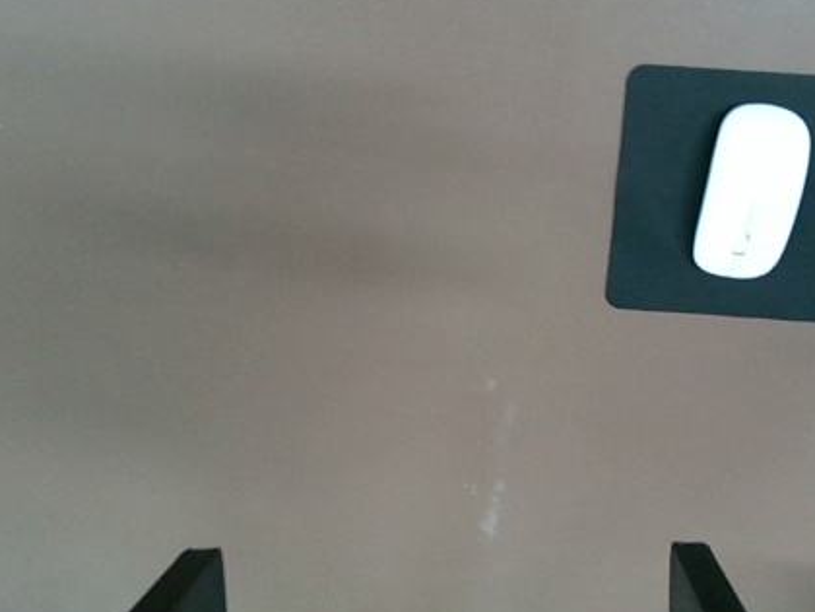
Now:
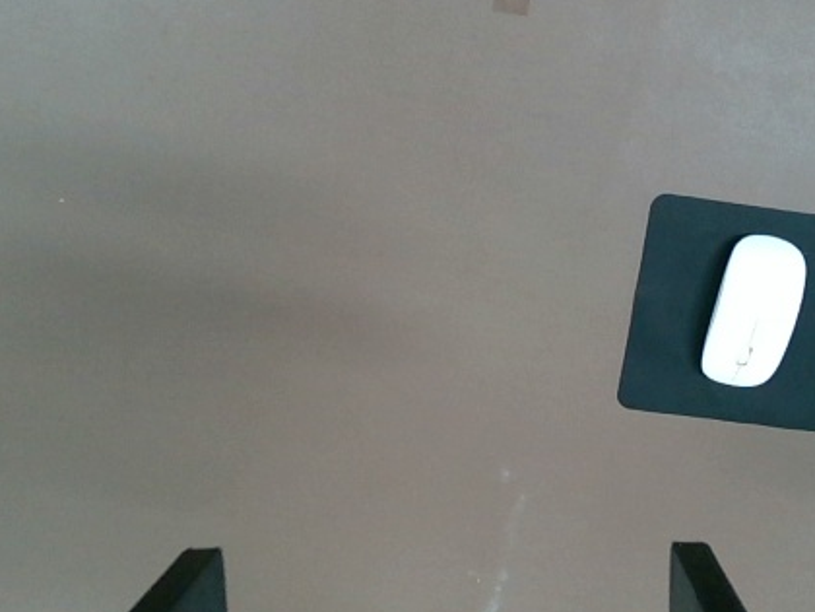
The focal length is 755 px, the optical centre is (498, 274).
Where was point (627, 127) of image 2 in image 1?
out of view
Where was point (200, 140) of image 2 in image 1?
[125, 47]
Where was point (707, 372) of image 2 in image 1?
[702, 264]
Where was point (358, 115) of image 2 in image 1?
[287, 3]
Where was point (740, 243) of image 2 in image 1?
[731, 116]
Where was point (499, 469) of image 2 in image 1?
[484, 378]
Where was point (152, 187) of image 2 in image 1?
[84, 103]
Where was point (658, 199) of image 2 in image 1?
[635, 71]
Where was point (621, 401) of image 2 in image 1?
[610, 301]
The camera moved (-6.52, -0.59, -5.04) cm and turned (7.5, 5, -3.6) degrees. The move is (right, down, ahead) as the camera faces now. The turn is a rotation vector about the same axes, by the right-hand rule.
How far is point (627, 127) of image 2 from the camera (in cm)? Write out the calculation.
In image 1: out of view, so can't triangulate
Depth ≈ 52.3 cm
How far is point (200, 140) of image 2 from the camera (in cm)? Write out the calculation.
In image 1: (125, 47)
Lens distortion: small
Without the rotation = (125, 47) rotated by (-7.5, -5, 3.6) degrees = (66, 118)
Disparity in x = 66 - 200 = -134 px
Pixels from centre = 66 - 498 = -432 px
Depth = (focal length · move right - pixels from centre · move ahead) / disparity = (755 · (-6.52) - (-432) · (-5.04)) / (-134) = (-4922.6 - 2177.28) / (-134) = -7099.88 / (-134) = 53.0 cm
